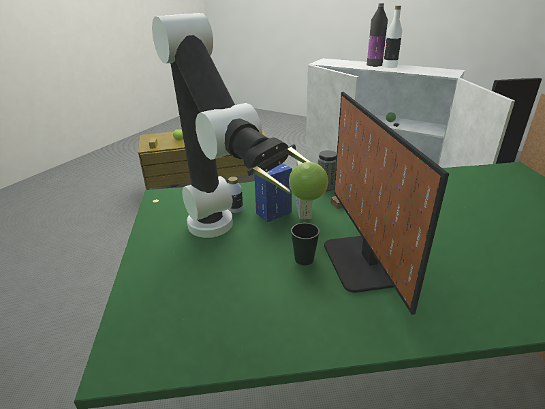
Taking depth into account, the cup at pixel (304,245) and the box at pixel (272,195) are 25cm apart.
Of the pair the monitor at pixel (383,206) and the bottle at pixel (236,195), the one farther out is the bottle.
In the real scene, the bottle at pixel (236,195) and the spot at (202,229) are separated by 17cm, point to point.
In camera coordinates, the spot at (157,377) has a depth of 77cm.
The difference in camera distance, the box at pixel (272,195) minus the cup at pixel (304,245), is 20cm.
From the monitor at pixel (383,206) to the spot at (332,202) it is 45cm.
